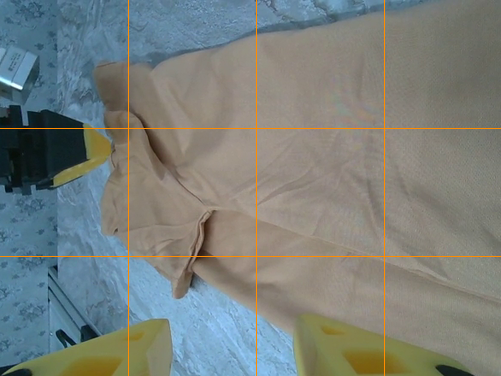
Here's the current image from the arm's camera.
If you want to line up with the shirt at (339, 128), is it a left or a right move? right
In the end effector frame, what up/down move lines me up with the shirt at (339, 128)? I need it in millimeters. up: 29 mm
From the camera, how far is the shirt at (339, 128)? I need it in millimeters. 197 mm
